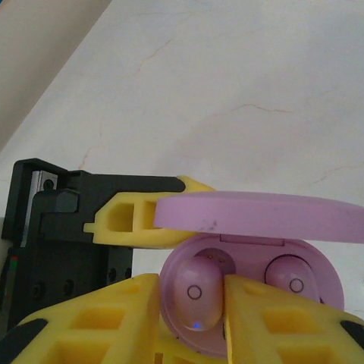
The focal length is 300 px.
Find the distance between the spot at pixel [245, 237] and the camera. Roughly is fine. Reply in plain English. 4 inches from the camera.
depth from camera for the spot at pixel [170, 79]
Roughly is fine. Reply in plain English. The spot at pixel [170, 79] sits about 20 inches away.
Need to know how much deeper the spot at pixel [6, 189] is than the spot at pixel [203, 312]. Roughly is fine. Reply in plain English. Roughly 19 inches.
Checking: how far is the spot at pixel [86, 214] from my camera right now? Roughly is fine. Reply in plain English. Estimated at 4 inches.
Would you say the spot at pixel [32, 224] or the spot at pixel [275, 215] is farther from the camera? Reply in plain English. I'd go with the spot at pixel [32, 224].
Roughly how far is the spot at pixel [86, 214] from the spot at pixel [203, 312] in the actual scene? Roughly is fine. Reply in plain English. approx 2 inches
